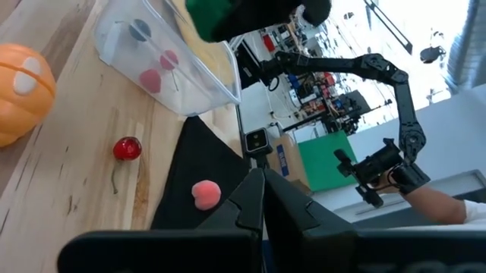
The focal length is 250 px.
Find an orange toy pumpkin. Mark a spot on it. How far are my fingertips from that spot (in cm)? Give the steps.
Where the fingertips would meet: at (267, 181), depth ≈ 11.0 cm
Orange toy pumpkin: at (27, 82), depth ≈ 14.5 cm
Ahead = object depth - fingertip depth = 14.5 - 11.0 = 3.5 cm
Right of the fingertips ≈ -14.0 cm
Down from the fingertips ≈ -5.3 cm
Total distance = √(ahead² + right² + down²) = √(3.5² + (-14.0)² + (-5.3)²) = 15.4 cm
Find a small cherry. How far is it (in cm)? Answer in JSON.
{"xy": [127, 148], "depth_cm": 21.4}
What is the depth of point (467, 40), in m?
2.269
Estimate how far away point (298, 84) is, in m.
3.909
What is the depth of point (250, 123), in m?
3.103
